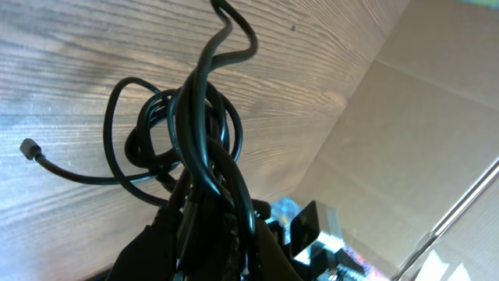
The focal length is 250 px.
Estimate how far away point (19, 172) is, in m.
0.237
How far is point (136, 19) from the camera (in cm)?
23.5
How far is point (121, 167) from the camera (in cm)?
32.0
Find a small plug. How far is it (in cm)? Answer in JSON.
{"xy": [30, 148], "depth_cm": 23.1}
